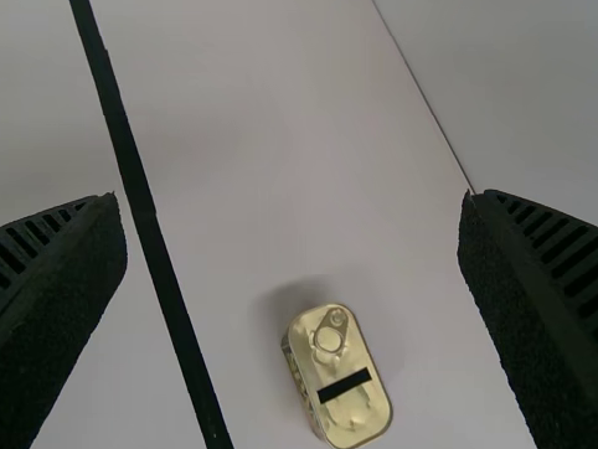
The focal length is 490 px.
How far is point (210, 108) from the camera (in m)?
0.473
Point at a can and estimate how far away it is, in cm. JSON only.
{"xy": [328, 355], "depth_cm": 36.4}
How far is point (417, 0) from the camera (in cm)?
51.4
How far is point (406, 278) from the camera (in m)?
0.452
